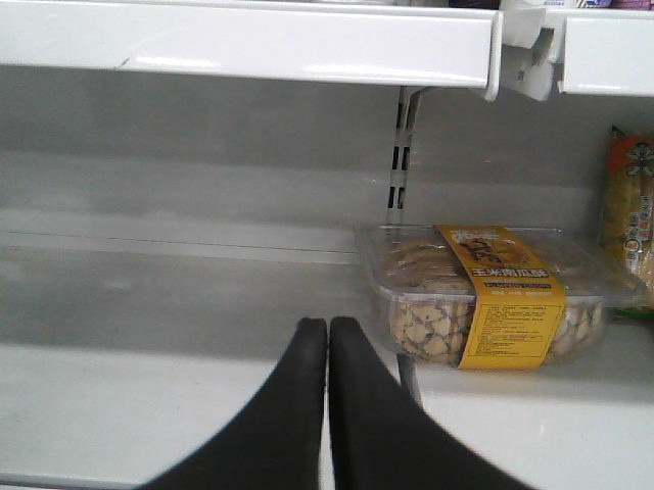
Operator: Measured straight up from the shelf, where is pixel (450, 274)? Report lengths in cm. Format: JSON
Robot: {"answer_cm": 9.0}
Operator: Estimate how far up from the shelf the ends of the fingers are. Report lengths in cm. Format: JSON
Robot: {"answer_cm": 22.9}
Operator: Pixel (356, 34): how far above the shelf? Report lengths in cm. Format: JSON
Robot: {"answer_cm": 29.4}
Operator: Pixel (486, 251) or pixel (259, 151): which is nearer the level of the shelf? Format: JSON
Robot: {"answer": "pixel (486, 251)"}
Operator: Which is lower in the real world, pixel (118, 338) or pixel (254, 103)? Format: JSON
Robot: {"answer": "pixel (118, 338)"}
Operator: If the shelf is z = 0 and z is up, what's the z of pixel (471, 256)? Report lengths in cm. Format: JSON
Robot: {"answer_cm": 9.5}
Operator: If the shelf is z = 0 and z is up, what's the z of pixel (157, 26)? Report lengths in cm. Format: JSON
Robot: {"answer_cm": 29.4}
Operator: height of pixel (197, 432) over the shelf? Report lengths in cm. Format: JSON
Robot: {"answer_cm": 0.0}
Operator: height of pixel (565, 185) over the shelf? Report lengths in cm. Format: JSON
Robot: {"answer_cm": 12.0}
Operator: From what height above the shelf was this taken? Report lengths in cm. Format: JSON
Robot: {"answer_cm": 30.5}
